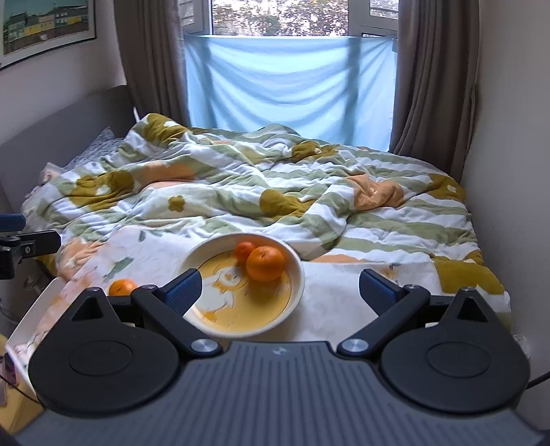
What's the z-distance of pixel (91, 225) from the camera?

791 millimeters.

Which sits in front relative to the camera, pixel (282, 8) or pixel (217, 85)?

Pixel (282, 8).

What depth does the camera see pixel (88, 95) at?

1144 millimeters.

Which is farther away in this picture, pixel (313, 101) or pixel (274, 301)?

Pixel (313, 101).

Give me the depth of pixel (194, 20).

1241 millimeters.

